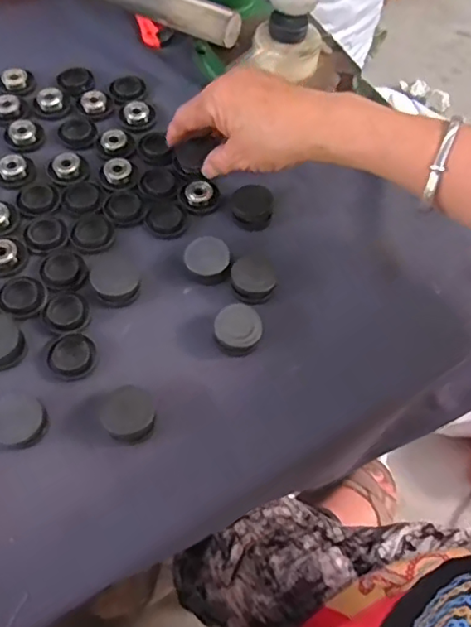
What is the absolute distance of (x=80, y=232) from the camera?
1.417 feet

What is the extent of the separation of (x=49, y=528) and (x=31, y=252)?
196 millimetres

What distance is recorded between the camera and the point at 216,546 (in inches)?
17.00

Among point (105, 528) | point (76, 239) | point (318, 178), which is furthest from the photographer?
point (318, 178)

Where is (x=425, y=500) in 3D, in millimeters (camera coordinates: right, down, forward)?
(283, 279, 841)

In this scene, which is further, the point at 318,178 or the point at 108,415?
the point at 318,178

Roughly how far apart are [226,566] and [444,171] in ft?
1.033

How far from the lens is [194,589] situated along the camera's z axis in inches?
16.94

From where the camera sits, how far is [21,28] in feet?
1.812

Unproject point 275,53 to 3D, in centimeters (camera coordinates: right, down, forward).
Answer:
(3.4, -21.8, 47.3)

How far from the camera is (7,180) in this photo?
1.492 ft

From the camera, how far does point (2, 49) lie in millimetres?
542

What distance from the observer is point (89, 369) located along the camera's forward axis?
38.2cm

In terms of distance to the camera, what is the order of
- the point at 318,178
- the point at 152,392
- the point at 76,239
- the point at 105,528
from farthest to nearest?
the point at 318,178 → the point at 76,239 → the point at 152,392 → the point at 105,528

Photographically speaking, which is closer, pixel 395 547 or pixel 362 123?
pixel 362 123

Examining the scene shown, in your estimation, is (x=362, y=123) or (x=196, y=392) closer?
(x=362, y=123)

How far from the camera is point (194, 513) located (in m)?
0.366

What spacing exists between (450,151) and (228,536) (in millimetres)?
314

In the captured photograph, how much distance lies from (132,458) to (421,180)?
254mm

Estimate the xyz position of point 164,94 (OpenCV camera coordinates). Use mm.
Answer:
(-64, -198, 515)

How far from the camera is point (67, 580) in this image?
32.7 centimetres

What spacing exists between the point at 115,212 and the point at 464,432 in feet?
2.165

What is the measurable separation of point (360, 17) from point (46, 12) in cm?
44.2
